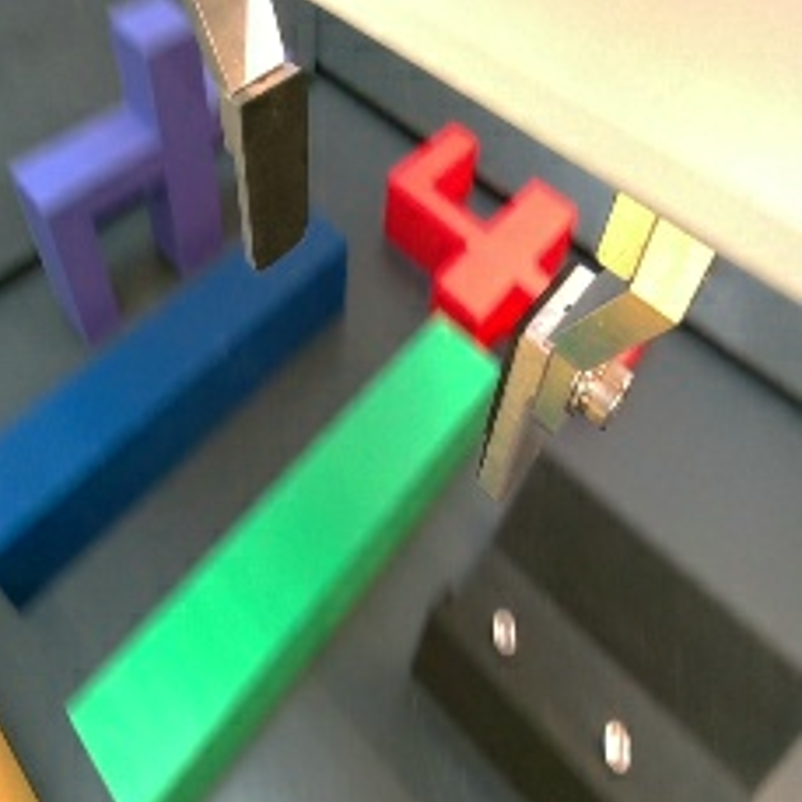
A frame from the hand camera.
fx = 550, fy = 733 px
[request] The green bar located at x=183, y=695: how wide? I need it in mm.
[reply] The green bar located at x=183, y=695: about 53 mm.
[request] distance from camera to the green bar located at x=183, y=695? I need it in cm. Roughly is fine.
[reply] The camera is 18 cm from the green bar located at x=183, y=695.
